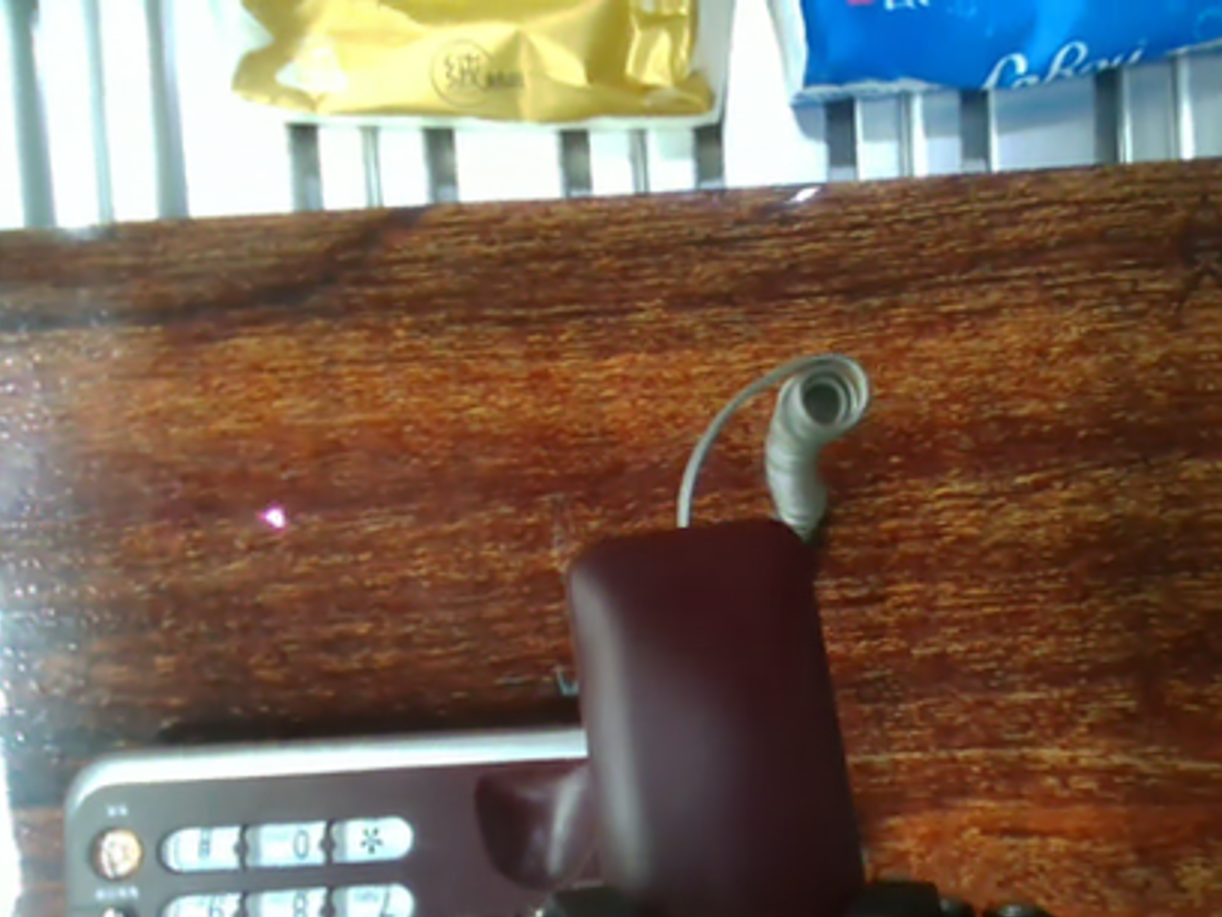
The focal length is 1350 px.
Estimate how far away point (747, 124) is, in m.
0.399
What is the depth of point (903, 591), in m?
0.406
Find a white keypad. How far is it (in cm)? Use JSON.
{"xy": [202, 915], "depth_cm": 37.3}
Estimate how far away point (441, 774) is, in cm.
37.7
